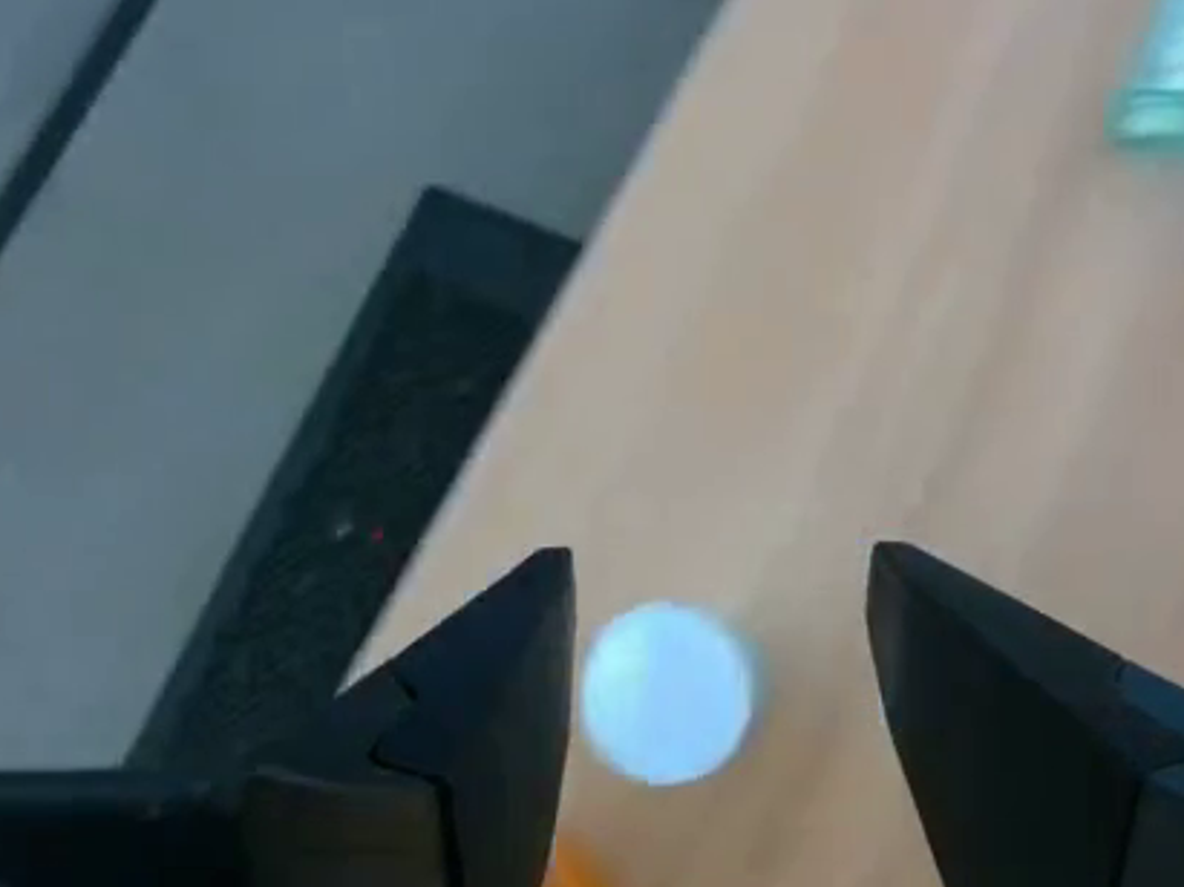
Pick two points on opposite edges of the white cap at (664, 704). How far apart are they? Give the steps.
Physical span ≈ 2.6 cm
Opposite edges: (645, 782), (688, 609)
Apparent span = √((688 - 645)² + (782 - 609)²) = 178 px
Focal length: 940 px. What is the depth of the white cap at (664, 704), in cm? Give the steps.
Depth = focal length × physical span / apparent span = 940 × 2.6 / 178 = 13.7 cm
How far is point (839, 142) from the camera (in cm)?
22.2
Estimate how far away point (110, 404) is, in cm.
138.2
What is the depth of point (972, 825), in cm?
8.0
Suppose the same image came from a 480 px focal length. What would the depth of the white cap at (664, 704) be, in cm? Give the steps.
Depth = focal length × physical span / apparent span = 480 × 2.6 / 178 = 7.0 cm
